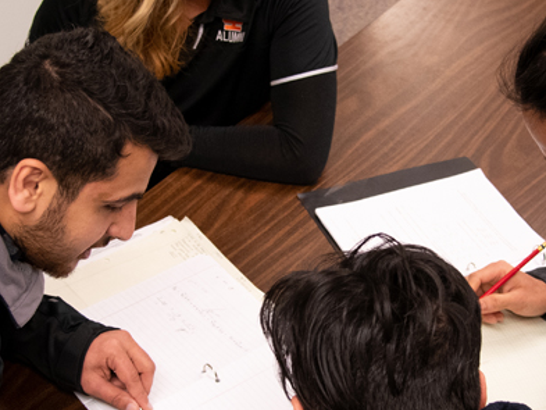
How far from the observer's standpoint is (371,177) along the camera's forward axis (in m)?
1.62

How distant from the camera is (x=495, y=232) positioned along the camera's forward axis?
1526mm

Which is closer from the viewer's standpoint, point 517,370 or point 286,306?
point 286,306

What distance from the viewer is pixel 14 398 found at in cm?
126

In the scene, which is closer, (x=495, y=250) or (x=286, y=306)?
(x=286, y=306)

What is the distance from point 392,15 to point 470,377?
1170mm

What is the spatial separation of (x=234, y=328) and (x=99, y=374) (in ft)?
0.64

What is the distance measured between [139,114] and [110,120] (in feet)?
0.12

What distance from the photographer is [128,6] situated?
173cm

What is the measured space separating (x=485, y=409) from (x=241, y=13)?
3.34ft

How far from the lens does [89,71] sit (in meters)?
1.12

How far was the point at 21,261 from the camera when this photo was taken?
1.21 meters

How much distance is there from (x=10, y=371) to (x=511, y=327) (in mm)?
689

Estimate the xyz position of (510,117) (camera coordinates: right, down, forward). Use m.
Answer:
(0.42, -0.16, 1.74)

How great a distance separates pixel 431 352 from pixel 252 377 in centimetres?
39

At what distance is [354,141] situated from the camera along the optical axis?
5.58ft

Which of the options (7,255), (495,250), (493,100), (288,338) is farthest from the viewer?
(493,100)

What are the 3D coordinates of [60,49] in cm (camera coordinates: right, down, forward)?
(-25, -18, 114)

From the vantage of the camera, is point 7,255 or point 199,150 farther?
point 199,150

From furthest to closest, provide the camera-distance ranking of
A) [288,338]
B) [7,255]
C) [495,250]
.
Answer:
[495,250]
[7,255]
[288,338]

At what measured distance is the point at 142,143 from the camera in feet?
3.76

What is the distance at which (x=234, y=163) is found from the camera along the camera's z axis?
5.24 feet

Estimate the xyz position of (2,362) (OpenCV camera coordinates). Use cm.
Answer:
(-32, 18, 116)
